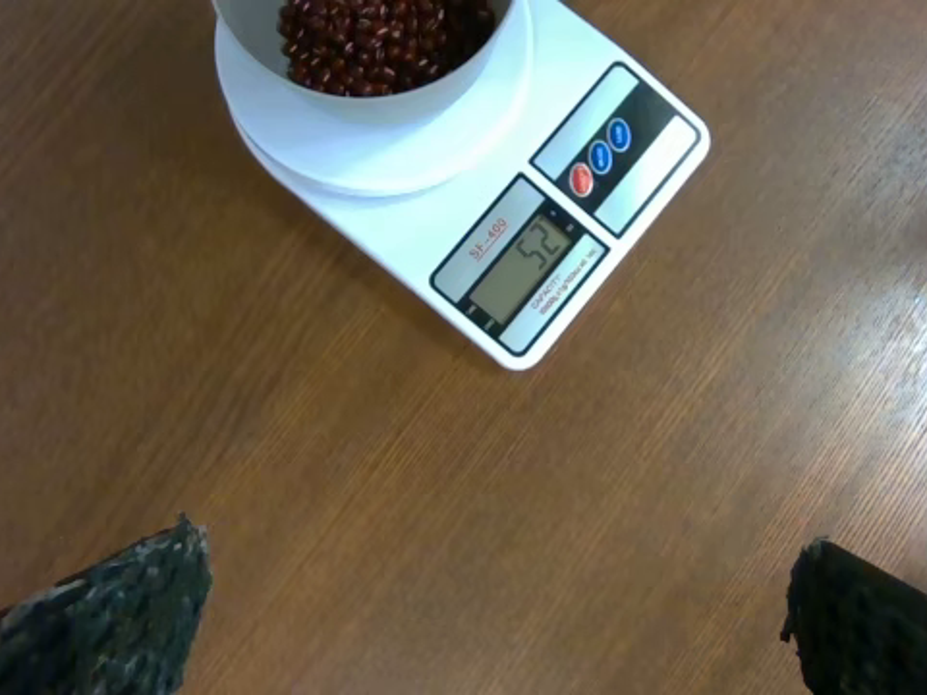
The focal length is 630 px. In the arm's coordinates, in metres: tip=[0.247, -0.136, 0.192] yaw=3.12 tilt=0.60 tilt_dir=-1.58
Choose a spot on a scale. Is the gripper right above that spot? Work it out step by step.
Scale: at (497, 195)
Spot straight below the gripper: (510, 481)
Offset right in the picture ≈ -0.007 m
Offset up in the picture ≈ 0.132 m
Picture right, in the arm's axes = (cos(yaw), sin(yaw)) = (cos(3.12), sin(3.12)) = (-1.000, 0.022)
Picture up, in the arm's axes = (-sin(yaw), cos(yaw)) = (-0.022, -1.000)
Move = offset right · picture right + offset up · picture up = -0.007 · (-1.000, 0.022) + 0.132 · (-0.022, -1.000) = (0.004, -0.132) m
New position = tip + move = (0.247, -0.136) + (0.004, -0.132) = (0.251, -0.268) m
Length of the move = √(0.004² + (-0.132)²) = 0.132 m
Lined up (within 0.02 m)? 0.132 ≥ 0.02, so no
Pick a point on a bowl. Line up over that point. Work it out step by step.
Bowl: at (454, 85)
Spot straight below the gripper: (510, 481)
Offset right in the picture ≈ -0.021 m
Offset up in the picture ≈ 0.155 m
Picture right, in the arm's axes = (cos(yaw), sin(yaw)) = (cos(3.12), sin(3.12)) = (-1.000, 0.022)
Picture up, in the arm's axes = (-sin(yaw), cos(yaw)) = (-0.022, -1.000)
Move = offset right · picture right + offset up · picture up = -0.021 · (-1.000, 0.022) + 0.155 · (-0.022, -1.000) = (0.018, -0.155) m
New position = tip + move = (0.247, -0.136) + (0.018, -0.155) = (0.265, -0.291) m
Length of the move = √(0.018² + (-0.155)²) = 0.156 m
Lined up to begin with (within 0.02 m)? 0.156 ≥ 0.02, so no
